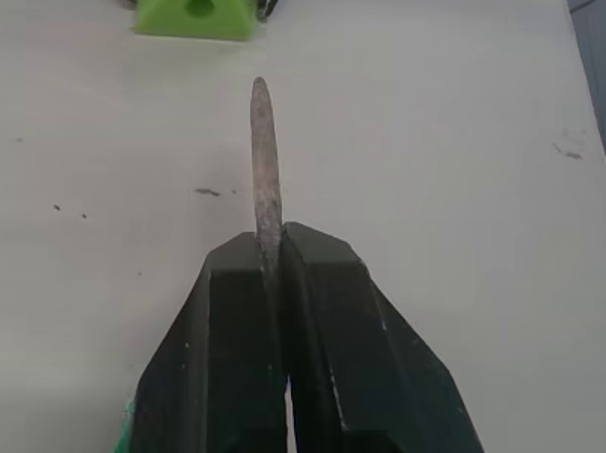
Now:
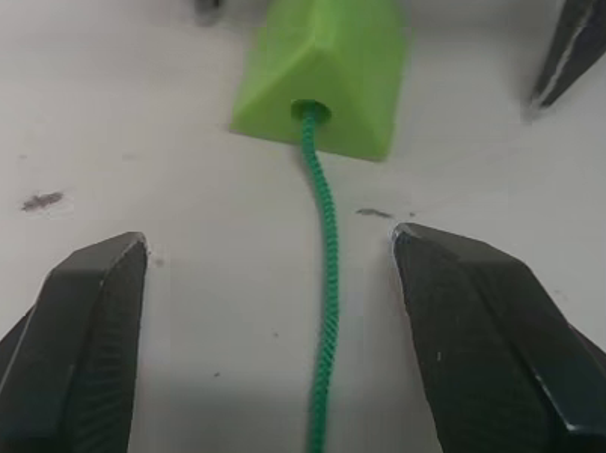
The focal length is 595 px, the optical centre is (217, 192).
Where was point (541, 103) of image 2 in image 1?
moved
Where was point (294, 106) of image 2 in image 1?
moved
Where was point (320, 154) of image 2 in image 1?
moved
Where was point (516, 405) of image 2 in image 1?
on the gripper
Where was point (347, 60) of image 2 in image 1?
moved
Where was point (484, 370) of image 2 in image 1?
on the gripper
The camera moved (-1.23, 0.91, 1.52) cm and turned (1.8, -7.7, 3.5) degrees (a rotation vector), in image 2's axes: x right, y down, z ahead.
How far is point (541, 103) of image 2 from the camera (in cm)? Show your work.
In image 1: it moved, so can't triangulate
Estimated depth ≈ 11.4 cm
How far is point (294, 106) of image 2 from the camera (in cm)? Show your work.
In image 1: it moved, so can't triangulate
Estimated depth ≈ 10.5 cm
